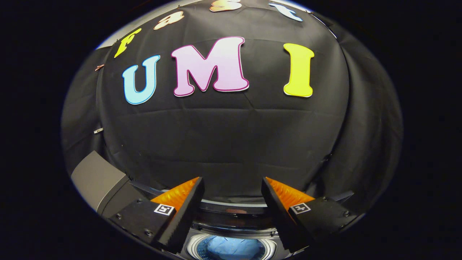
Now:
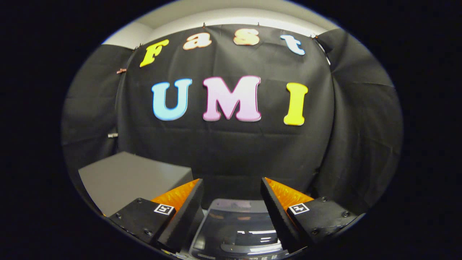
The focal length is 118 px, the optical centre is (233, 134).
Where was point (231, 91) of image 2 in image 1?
[204, 56]
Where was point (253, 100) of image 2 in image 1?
[236, 63]
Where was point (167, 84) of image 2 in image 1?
[136, 66]
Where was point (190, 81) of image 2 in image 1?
[157, 56]
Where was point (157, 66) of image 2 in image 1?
[128, 53]
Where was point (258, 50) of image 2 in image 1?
[241, 13]
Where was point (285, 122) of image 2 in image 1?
[285, 92]
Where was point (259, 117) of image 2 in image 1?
[246, 86]
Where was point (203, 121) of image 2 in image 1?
[175, 98]
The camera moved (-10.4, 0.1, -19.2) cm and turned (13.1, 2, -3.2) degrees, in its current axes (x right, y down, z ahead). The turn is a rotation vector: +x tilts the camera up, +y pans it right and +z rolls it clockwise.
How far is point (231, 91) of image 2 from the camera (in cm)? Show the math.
In image 1: (204, 56)
Lens distortion: too large to triangulate
Estimated depth ≈ 66.9 cm
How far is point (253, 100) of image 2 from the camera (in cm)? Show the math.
In image 1: (236, 63)
Lens distortion: too large to triangulate
Estimated depth ≈ 66.9 cm
